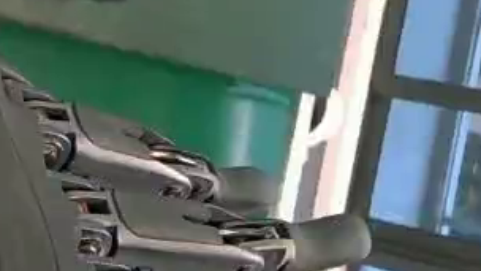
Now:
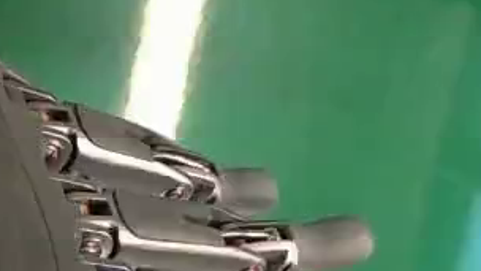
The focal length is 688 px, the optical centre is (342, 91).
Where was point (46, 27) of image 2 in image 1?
out of view
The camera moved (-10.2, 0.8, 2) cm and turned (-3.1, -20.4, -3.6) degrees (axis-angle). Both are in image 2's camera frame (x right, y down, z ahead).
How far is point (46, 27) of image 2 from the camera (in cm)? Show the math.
Match in image 1: out of view, so can't triangulate
Depth ≈ 25.7 cm
